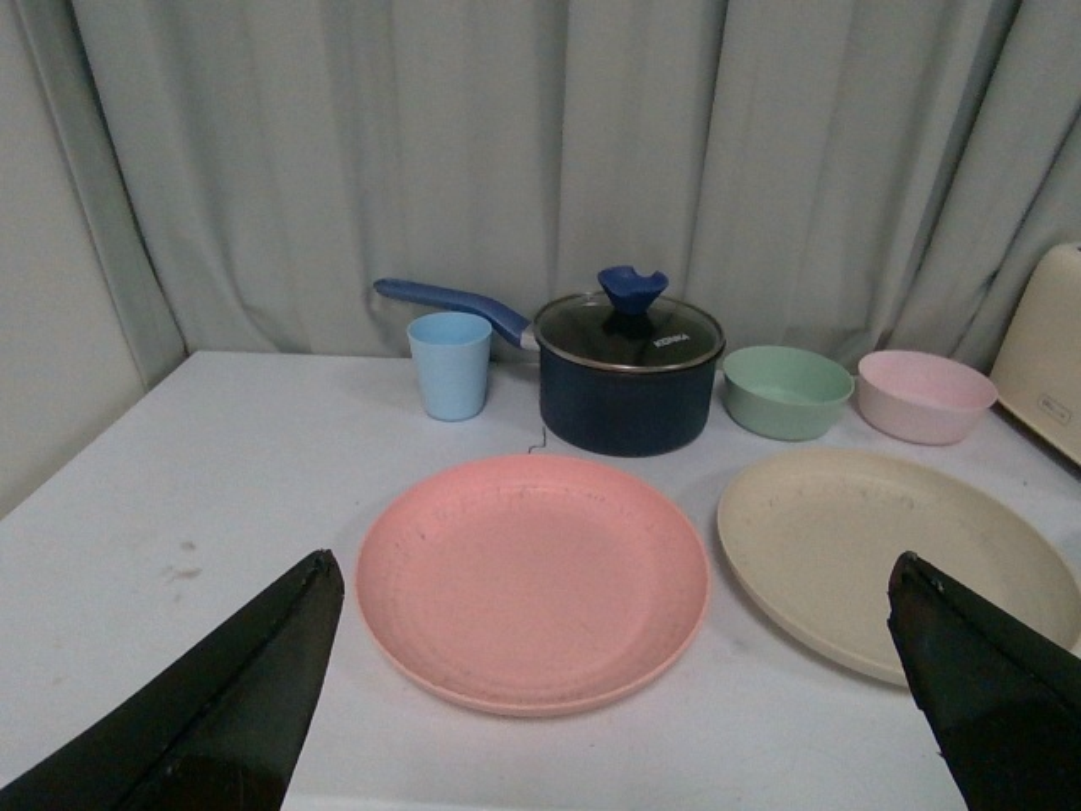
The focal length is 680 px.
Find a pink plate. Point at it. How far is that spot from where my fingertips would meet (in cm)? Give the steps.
Where the fingertips would meet: at (600, 557), depth: about 10.2 cm
Pink plate: at (532, 580), depth: about 45.7 cm
Ahead = object depth - fingertip depth = 45.7 - 10.2 = 35.5 cm
Right of the fingertips: about -1.4 cm
Down from the fingertips: about 9.0 cm
Distance = sqrt(ahead^2 + right^2 + down^2) = sqrt(35.5^2 + (-1.4)^2 + 9.0^2) = 36.6 cm
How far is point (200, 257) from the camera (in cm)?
66.6
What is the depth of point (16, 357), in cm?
52.9
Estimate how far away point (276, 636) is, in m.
0.080
